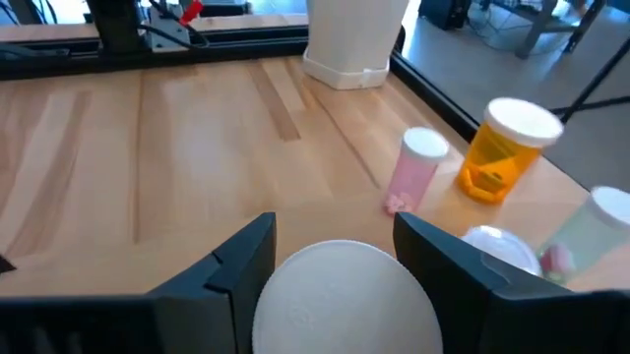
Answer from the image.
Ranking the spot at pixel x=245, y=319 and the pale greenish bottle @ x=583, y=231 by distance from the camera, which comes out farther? The pale greenish bottle @ x=583, y=231.
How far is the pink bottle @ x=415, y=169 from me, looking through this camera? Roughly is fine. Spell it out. One hundred ninety millimetres.
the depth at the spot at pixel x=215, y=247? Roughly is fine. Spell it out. One hundred ninety-three millimetres.
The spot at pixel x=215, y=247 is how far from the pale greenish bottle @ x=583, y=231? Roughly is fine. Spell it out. Two hundred four millimetres.
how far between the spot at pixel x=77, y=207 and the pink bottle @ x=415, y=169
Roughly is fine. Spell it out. Two hundred sixty-six millimetres.
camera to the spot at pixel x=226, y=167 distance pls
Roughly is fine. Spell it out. Three hundred nine millimetres.
